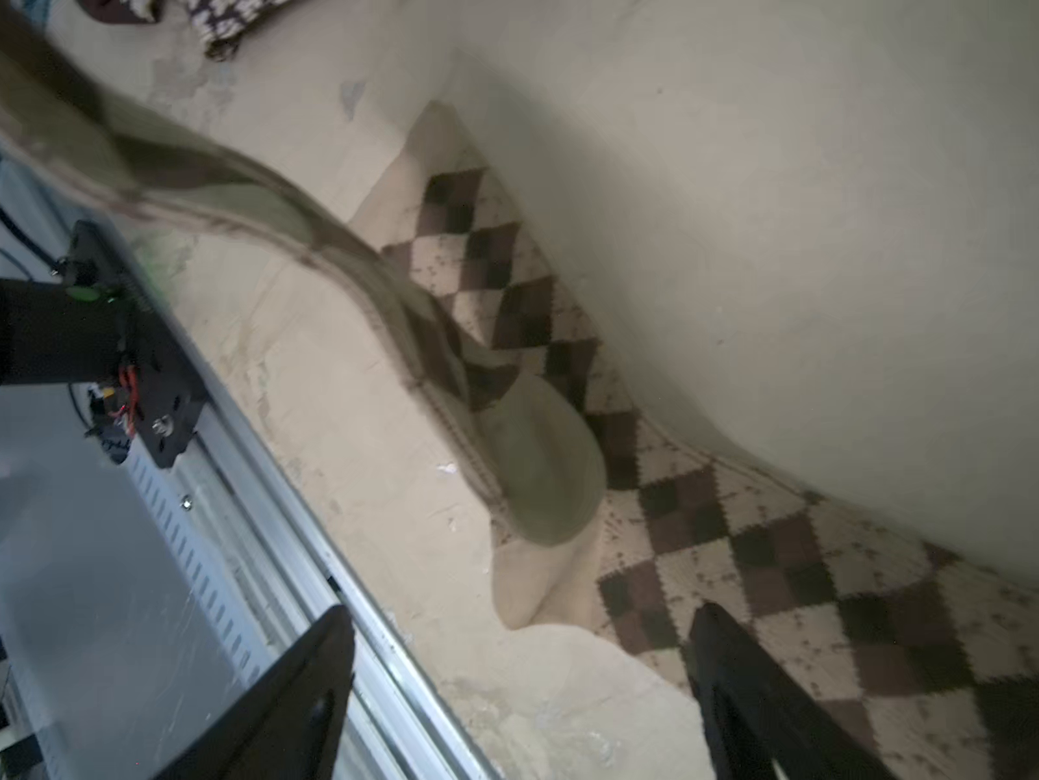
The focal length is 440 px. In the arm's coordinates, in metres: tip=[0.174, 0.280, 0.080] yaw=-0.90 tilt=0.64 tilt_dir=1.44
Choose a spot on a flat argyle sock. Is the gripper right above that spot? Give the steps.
Flat argyle sock: at (749, 539)
Going straight down, the gripper lands at: (614, 534)
Gap right in the image ~ 0.044 m
Gap up in the image ~ 0.005 m
Image right, in the arm's axes = (cos(yaw), sin(yaw)) = (cos(-0.90), sin(-0.90)) = (0.622, -0.783)
Image up, in the arm's axes = (-sin(yaw), cos(yaw)) = (0.783, 0.622)
Move = gap right * image right + gap up * image up = 0.044 * (0.622, -0.783) + 0.005 * (0.783, 0.622) = (0.031, -0.031) m
New position = tip + move = (0.174, 0.280) + (0.031, -0.031) = (0.205, 0.249) m
Distance to move = sqrt(0.031**2 + (-0.031)**2) = 0.044 m
Lined up (within 0.02 m)? 0.044 >= 0.02, so no
